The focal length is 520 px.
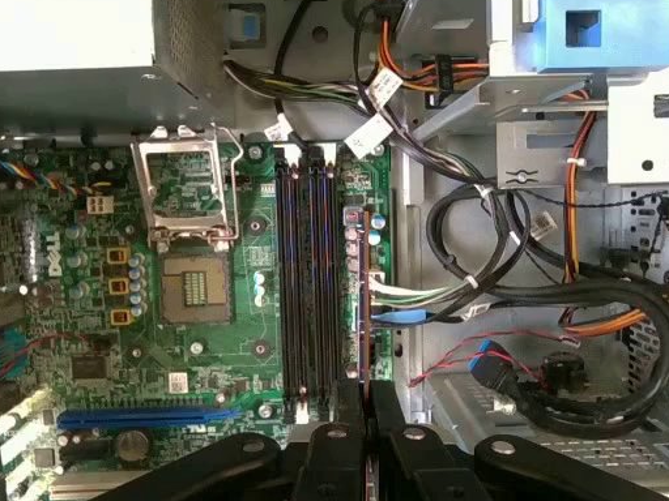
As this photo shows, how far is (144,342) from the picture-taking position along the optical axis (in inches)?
12.33

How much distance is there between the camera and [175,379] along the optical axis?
1.036 feet

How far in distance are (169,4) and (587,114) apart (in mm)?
205

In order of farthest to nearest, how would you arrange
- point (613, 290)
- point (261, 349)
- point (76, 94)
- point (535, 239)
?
point (261, 349), point (535, 239), point (613, 290), point (76, 94)

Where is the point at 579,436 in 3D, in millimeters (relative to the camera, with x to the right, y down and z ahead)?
(112, 85, 238)

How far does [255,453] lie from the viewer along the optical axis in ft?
0.346

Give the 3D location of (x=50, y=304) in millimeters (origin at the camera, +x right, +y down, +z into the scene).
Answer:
(-171, 33, 308)

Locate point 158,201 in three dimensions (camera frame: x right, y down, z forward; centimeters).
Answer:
(-10.4, -2.9, 30.4)

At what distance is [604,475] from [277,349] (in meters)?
0.237

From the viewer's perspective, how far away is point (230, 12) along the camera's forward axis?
303mm

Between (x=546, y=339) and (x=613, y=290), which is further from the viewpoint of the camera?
(x=546, y=339)

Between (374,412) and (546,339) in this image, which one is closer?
(374,412)

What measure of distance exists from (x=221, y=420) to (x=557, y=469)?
255mm

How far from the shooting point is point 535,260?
32.3 centimetres

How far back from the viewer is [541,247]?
28.7 cm

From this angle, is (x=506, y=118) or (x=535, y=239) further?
(x=535, y=239)

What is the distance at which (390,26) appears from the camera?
0.844 feet

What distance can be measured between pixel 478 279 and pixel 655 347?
0.428 feet

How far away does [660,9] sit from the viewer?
0.495 ft

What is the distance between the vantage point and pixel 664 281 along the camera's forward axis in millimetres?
291

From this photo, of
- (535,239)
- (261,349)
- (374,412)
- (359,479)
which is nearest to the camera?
(359,479)

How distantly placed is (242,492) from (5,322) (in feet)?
0.841

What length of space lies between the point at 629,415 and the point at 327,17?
26.5cm
